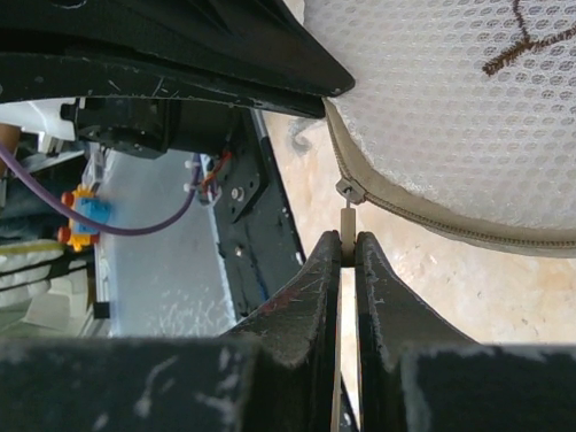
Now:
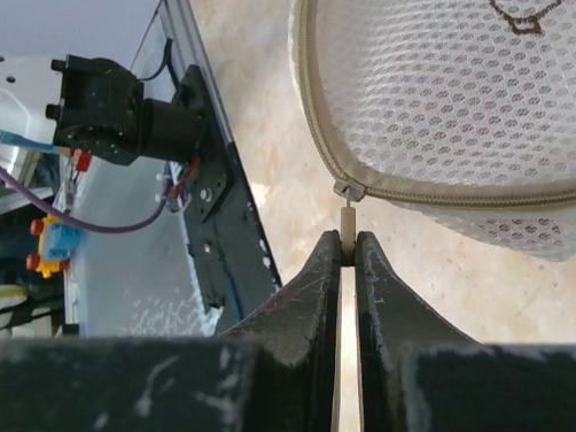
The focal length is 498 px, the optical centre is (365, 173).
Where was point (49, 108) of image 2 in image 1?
[64, 108]
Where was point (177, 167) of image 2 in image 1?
[206, 157]
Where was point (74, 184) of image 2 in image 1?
[103, 156]
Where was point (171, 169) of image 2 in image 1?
[201, 158]
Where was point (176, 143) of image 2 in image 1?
[205, 135]
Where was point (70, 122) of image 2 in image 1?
[88, 123]
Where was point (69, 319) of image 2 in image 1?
[100, 295]
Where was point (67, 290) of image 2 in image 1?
[97, 264]
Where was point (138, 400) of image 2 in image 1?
on the gripper
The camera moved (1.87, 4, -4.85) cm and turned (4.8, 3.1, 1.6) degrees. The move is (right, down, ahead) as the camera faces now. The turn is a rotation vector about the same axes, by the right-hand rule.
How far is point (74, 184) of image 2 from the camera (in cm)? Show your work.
In image 1: (103, 156)
Lens distortion: small
Without the rotation = (103, 156) rotated by (-4.8, -3.1, -1.6) degrees = (67, 206)
Shift in y = 206 - 184 = 22 px
Pixels from centre = 206 - 173 = 33 px
Depth = (focal length * move down - pixels from centre * move ahead) / shift = (498 * 4 - 33 * (-4.85)) / 22 = (1992 - (-160.05)) / 22 = 2152.05 / 22 = 97.8 cm
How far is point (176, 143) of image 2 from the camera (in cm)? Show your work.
In image 1: (205, 135)
Lens distortion: small
Without the rotation = (205, 135) rotated by (-4.8, -3.1, -1.6) degrees = (175, 181)
Shift in y = 181 - 143 = 38 px
Pixels from centre = 181 - 173 = 8 px
Depth = (focal length * move down - pixels from centre * move ahead) / shift = (498 * 4 - 8 * (-4.85)) / 38 = (1992 - (-38.8)) / 38 = 2030.8 / 38 = 53.4 cm
